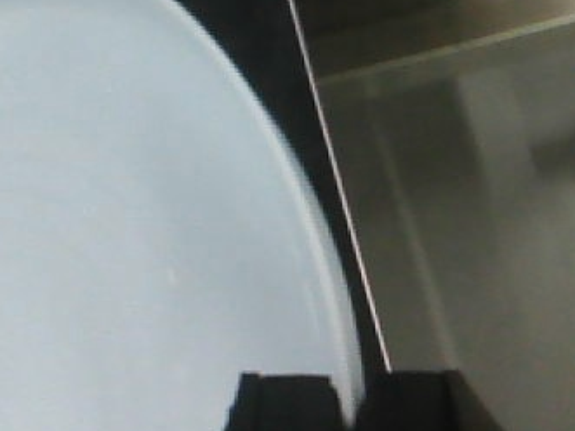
> how much further is the point at (568,369) than the point at (33,310) from the cam
(Unit: cm) Leave out the unit.
82.8
> how much further is the point at (476,324) than the point at (249,311) from the cam
(Unit: cm) Leave out the unit.
88.4
> Looking at this photo, what's the depth of the point at (202,188) in cm? Leave out the unit.
17.3
> Tell me the distance between the camera and the point at (428,324). (Unit: cm) Leave out the unit.
105.5
> Find the distance between the point at (91,391) and the camera. (Unit: cm) Leave out the unit.
18.6
